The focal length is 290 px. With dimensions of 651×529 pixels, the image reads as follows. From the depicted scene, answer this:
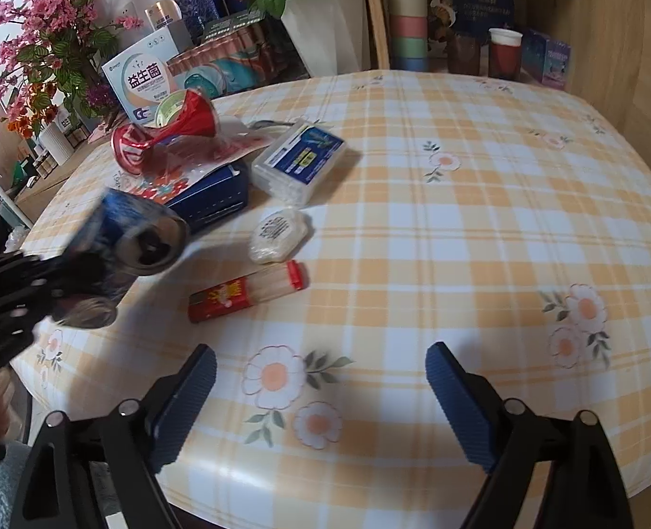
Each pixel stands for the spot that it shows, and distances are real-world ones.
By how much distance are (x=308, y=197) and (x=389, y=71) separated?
0.352 meters

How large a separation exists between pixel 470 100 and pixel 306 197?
0.288m

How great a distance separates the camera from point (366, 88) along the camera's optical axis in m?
0.376

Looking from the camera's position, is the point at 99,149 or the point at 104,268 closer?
the point at 104,268

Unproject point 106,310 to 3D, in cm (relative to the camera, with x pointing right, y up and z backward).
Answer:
(-15.0, -3.1, -15.9)

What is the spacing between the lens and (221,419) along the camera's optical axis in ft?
0.487

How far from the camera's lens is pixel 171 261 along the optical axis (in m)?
0.187

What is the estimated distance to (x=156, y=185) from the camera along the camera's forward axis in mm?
224

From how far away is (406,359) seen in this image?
152mm

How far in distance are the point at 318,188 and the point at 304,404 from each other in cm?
17.6

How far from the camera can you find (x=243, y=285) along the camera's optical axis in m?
0.191

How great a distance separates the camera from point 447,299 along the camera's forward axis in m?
0.168

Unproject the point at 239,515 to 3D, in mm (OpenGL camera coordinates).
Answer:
(-48, -142, -115)

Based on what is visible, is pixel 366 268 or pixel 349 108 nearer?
pixel 366 268

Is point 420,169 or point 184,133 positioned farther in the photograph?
point 420,169

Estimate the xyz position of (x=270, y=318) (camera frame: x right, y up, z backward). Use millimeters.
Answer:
(-35, -35, -183)

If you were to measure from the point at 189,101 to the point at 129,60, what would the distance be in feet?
1.992

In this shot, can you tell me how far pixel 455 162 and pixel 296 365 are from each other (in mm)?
222

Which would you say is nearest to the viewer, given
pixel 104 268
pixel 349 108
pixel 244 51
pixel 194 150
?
pixel 104 268

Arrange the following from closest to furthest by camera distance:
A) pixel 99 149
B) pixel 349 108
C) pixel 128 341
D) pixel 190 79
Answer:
1. pixel 128 341
2. pixel 349 108
3. pixel 190 79
4. pixel 99 149

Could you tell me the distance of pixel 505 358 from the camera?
138 millimetres

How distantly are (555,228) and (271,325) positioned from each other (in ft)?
0.750

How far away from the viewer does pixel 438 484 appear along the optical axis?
0.108 m
